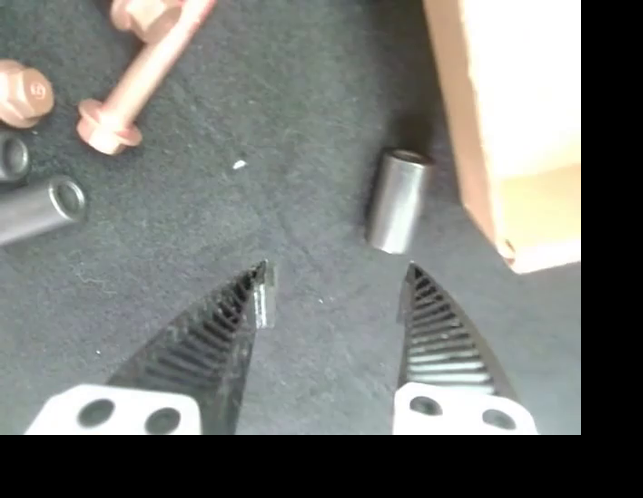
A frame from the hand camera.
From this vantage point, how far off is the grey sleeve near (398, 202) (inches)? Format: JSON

{"answer_in": 6.3}

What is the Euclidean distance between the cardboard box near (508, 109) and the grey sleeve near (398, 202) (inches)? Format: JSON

{"answer_in": 2.0}

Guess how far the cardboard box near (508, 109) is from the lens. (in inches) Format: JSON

{"answer_in": 5.9}

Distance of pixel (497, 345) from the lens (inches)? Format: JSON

{"answer_in": 7.9}

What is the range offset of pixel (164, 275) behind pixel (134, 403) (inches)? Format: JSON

{"answer_in": 4.3}

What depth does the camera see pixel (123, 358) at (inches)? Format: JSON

{"answer_in": 7.9}

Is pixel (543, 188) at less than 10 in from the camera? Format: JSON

{"answer": true}

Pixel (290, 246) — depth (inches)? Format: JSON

{"answer_in": 7.0}

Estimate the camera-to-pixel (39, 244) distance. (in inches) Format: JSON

{"answer_in": 6.9}

